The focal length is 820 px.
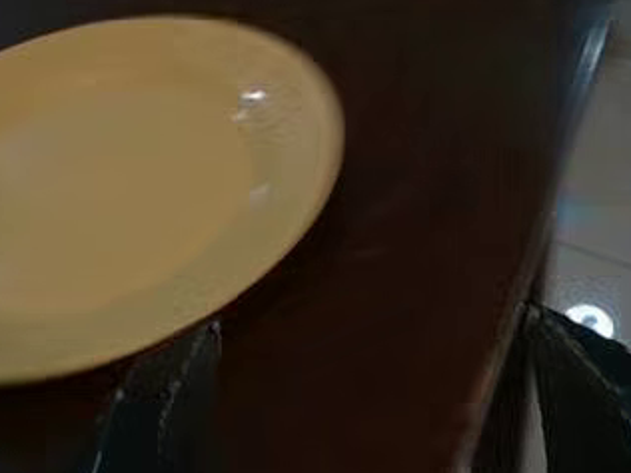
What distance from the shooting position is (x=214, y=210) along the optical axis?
334 millimetres

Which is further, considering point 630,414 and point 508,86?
point 508,86

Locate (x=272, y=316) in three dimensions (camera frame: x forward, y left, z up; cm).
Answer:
(28.6, 1.5, -2.8)

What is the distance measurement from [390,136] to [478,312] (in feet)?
0.32

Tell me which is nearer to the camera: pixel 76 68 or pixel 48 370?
pixel 48 370

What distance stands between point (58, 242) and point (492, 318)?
0.585 feet

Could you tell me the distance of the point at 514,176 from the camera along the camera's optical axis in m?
0.32

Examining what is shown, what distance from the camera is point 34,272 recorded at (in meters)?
0.33

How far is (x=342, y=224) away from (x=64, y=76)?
0.17m

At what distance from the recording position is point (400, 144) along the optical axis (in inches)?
13.44

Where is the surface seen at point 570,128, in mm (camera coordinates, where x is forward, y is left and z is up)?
(337, -105, 45)

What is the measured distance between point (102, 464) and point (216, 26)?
0.33 m

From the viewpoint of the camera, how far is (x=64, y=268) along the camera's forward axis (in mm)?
325

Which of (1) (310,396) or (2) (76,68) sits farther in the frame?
(2) (76,68)

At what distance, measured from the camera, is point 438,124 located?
347 millimetres

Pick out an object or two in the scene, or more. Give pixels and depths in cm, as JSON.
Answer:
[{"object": "plate", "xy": [70, 192], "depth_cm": 35.3}]

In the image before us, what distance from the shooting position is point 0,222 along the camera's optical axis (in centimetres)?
34.3

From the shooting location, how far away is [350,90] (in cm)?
36.9
